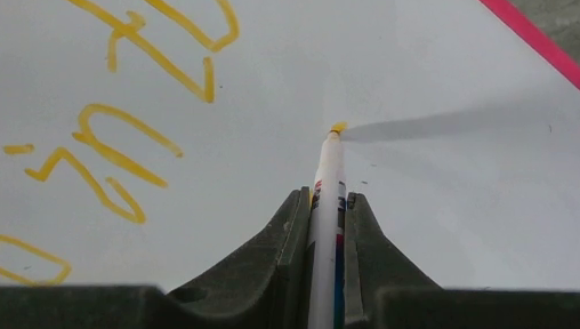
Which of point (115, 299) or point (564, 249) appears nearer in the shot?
point (115, 299)

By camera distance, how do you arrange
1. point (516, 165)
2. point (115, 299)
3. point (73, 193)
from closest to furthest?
point (115, 299)
point (516, 165)
point (73, 193)

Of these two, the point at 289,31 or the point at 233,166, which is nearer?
the point at 289,31

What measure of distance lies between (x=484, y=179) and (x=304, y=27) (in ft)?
0.29

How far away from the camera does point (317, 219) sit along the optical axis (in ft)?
0.38

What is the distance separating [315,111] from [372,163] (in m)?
0.03

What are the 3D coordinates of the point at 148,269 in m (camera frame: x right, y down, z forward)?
(-0.062, 0.046, 0.233)

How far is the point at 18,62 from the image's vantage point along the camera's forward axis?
0.18 m

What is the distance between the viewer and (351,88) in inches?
6.77

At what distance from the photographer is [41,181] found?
21.3 centimetres

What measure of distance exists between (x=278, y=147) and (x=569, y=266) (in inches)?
5.25

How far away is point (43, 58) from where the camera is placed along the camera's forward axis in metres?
0.18

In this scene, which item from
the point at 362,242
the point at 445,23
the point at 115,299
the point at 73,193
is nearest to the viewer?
the point at 115,299

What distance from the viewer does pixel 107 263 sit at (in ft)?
0.77

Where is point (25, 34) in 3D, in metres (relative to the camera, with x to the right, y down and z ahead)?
(-0.090, -0.045, 0.179)

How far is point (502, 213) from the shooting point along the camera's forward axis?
19.0 cm

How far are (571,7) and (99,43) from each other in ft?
0.75

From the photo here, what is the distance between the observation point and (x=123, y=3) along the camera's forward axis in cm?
16.8

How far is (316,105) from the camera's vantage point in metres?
0.18

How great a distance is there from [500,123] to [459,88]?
0.02m

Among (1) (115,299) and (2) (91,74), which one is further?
(2) (91,74)

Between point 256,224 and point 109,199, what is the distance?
61 mm

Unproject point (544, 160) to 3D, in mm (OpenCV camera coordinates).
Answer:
(95, -1, 175)
